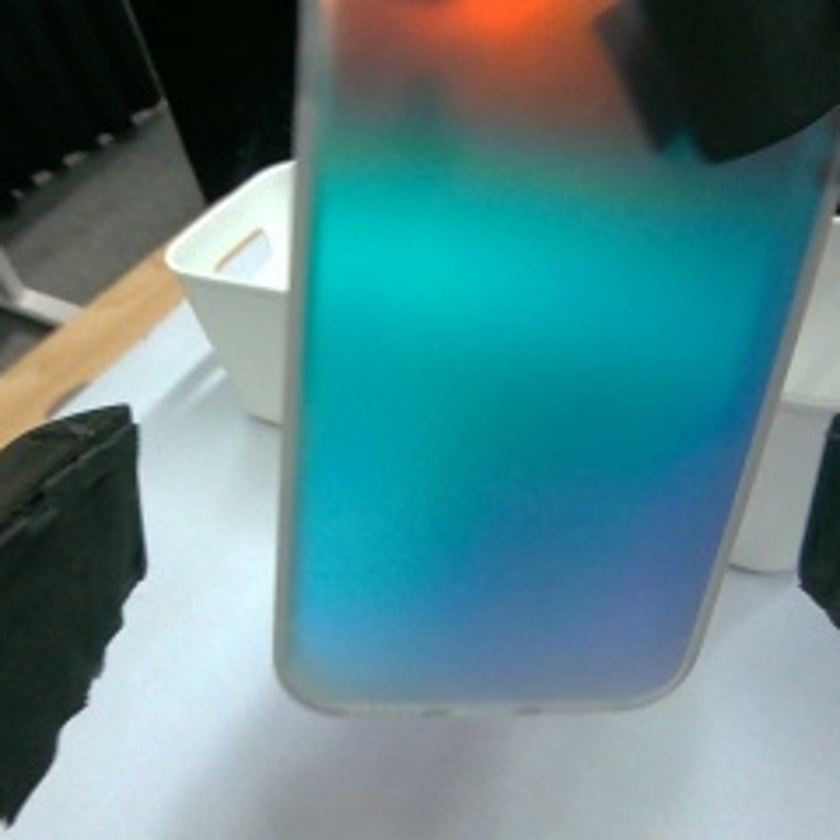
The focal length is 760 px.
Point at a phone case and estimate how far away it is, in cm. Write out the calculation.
Pixel: (547, 271)
Endpoints: (292, 347), (782, 368)
Span in the image = √((782 − 292)² + (368 − 347)²) = 490 px
True span ≈ 6.7 cm
Depth = focal length × true span / span in the image = 760 × 6.7 / 490 = 10.4 cm
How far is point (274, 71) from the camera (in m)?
1.254
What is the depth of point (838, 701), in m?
0.242
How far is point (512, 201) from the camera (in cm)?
9.3
